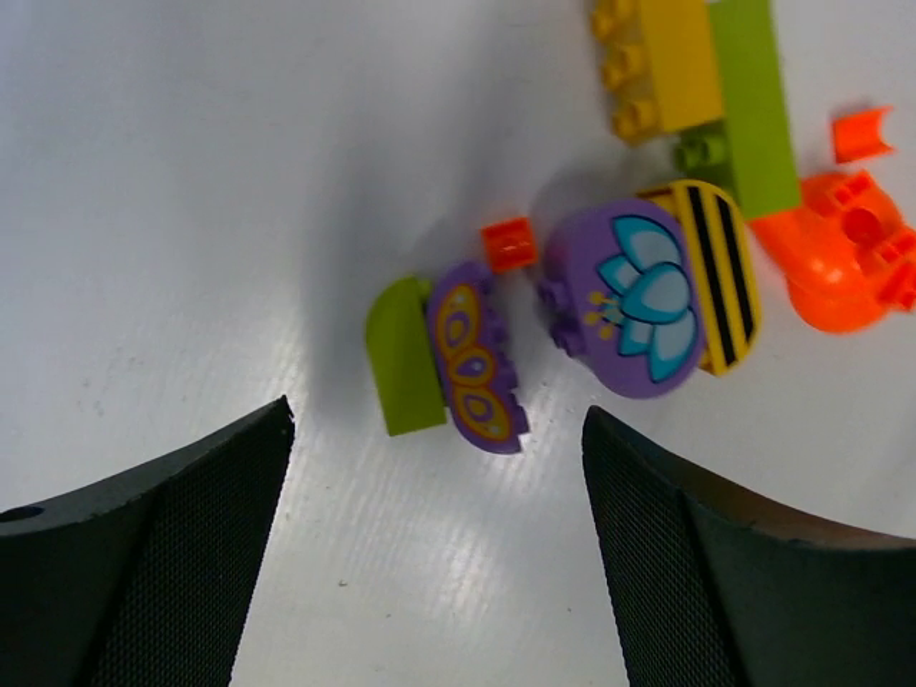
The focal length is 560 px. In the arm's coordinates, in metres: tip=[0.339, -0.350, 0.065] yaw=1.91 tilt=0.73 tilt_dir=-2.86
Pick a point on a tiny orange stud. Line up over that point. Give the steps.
Tiny orange stud: at (508, 242)
Going straight down, the gripper lands at: (433, 391)
Offset right in the picture ~ 0.026 m
Offset up in the picture ~ 0.047 m
Picture right, in the arm's axes = (cos(yaw), sin(yaw)) = (cos(1.91), sin(1.91)) = (-0.333, 0.943)
Picture up, in the arm's axes = (-sin(yaw), cos(yaw)) = (-0.943, -0.333)
Move = offset right * picture right + offset up * picture up = 0.026 * (-0.333, 0.943) + 0.047 * (-0.943, -0.333) = (-0.053, 0.009) m
Target = tip + move = (0.339, -0.350) + (-0.053, 0.009) = (0.286, -0.341) m
Distance to move = sqrt((-0.053)**2 + 0.009**2) = 0.054 m
Already lined up (within 0.02 m)? 0.054 >= 0.02, so no
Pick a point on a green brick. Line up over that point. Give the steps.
Green brick: at (404, 375)
Going straight down, the gripper lands at: (433, 391)
Offset right in the picture ~ -0.009 m
Offset up in the picture ~ 0.005 m
Picture right, in the arm's axes = (cos(yaw), sin(yaw)) = (cos(1.91), sin(1.91)) = (-0.333, 0.943)
Picture up, in the arm's axes = (-sin(yaw), cos(yaw)) = (-0.943, -0.333)
Move = offset right * picture right + offset up * picture up = -0.009 * (-0.333, 0.943) + 0.005 * (-0.943, -0.333) = (-0.002, -0.010) m
Target = tip + move = (0.339, -0.350) + (-0.002, -0.010) = (0.337, -0.360) m
Distance to move = sqrt((-0.002)**2 + (-0.010)**2) = 0.010 m
Already lined up (within 0.02 m)? 0.010 < 0.02, so yes
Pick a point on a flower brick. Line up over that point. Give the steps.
Flower brick: at (630, 294)
Going straight down, the gripper lands at: (433, 391)
Offset right in the picture ~ 0.061 m
Offset up in the picture ~ 0.031 m
Picture right, in the arm's axes = (cos(yaw), sin(yaw)) = (cos(1.91), sin(1.91)) = (-0.333, 0.943)
Picture up, in the arm's axes = (-sin(yaw), cos(yaw)) = (-0.943, -0.333)
Move = offset right * picture right + offset up * picture up = 0.061 * (-0.333, 0.943) + 0.031 * (-0.943, -0.333) = (-0.050, 0.047) m
Target = tip + move = (0.339, -0.350) + (-0.050, 0.047) = (0.289, -0.303) m
Distance to move = sqrt((-0.050)**2 + 0.047**2) = 0.069 m
Already lined up (within 0.02 m)? 0.069 >= 0.02, so no
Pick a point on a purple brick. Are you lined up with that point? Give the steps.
Purple brick: at (477, 359)
Going straight down, the gripper lands at: (433, 391)
Offset right in the picture ~ 0.014 m
Offset up in the picture ~ 0.010 m
Picture right, in the arm's axes = (cos(yaw), sin(yaw)) = (cos(1.91), sin(1.91)) = (-0.333, 0.943)
Picture up, in the arm's axes = (-sin(yaw), cos(yaw)) = (-0.943, -0.333)
Move = offset right * picture right + offset up * picture up = 0.014 * (-0.333, 0.943) + 0.010 * (-0.943, -0.333) = (-0.014, 0.010) m
Target = tip + move = (0.339, -0.350) + (-0.014, 0.010) = (0.325, -0.340) m
Distance to move = sqrt((-0.014)**2 + 0.010**2) = 0.017 m
Lined up (within 0.02 m)? 0.017 < 0.02, so yes
